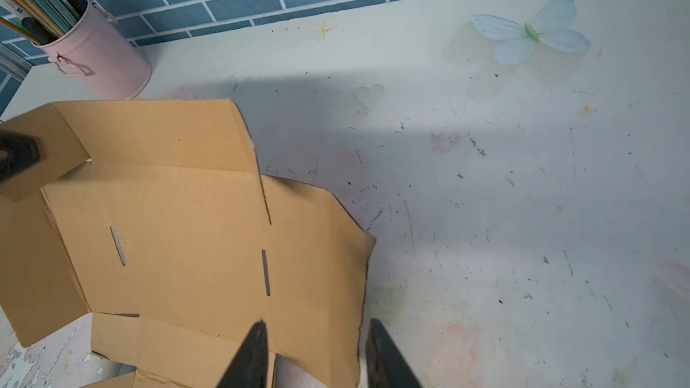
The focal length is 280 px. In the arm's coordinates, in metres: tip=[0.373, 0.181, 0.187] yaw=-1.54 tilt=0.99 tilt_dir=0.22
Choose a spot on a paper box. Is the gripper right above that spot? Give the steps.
Paper box: at (236, 246)
Going straight down, the gripper lands at: (366, 337)
Gap right in the image ≈ -0.076 m
Gap up in the image ≈ 0.053 m
Image right, in the arm's axes = (cos(yaw), sin(yaw)) = (cos(-1.54), sin(-1.54)) = (0.031, -1.000)
Image up, in the arm's axes = (-sin(yaw), cos(yaw)) = (1.000, 0.031)
Move = gap right × image right + gap up × image up = -0.076 × (0.031, -1.000) + 0.053 × (1.000, 0.031) = (0.051, 0.078) m
Goal = tip + move = (0.373, 0.181) + (0.051, 0.078) = (0.424, 0.259) m
Distance to move = √(0.051² + 0.078²) = 0.093 m
Lined up (within 0.02 m)? 0.093 ≥ 0.02, so no
